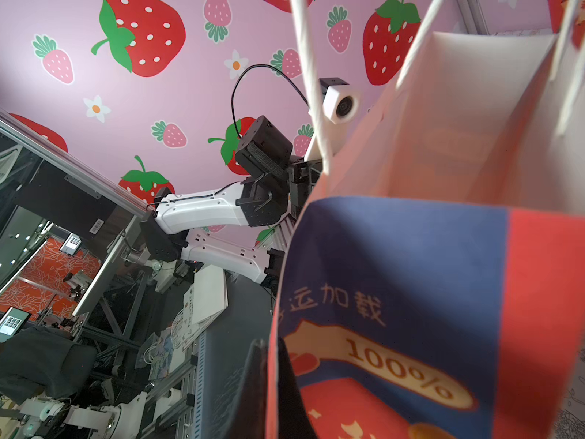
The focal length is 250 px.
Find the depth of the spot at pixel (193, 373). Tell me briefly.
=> Roughly 79 centimeters.
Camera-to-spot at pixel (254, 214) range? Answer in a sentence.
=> I'd estimate 40 centimeters.
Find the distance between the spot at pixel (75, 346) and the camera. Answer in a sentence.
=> It's roughly 202 centimeters from the lens.
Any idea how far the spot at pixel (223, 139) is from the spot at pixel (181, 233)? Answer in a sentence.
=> They're about 34 centimeters apart.
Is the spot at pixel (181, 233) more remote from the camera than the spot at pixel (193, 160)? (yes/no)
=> No
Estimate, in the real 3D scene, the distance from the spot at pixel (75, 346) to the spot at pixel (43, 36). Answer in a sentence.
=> The distance is about 251 centimeters.
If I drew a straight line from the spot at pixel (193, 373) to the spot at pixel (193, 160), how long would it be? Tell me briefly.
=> Looks like 65 centimeters.
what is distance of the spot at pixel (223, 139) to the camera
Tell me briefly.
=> About 72 centimeters from the camera.
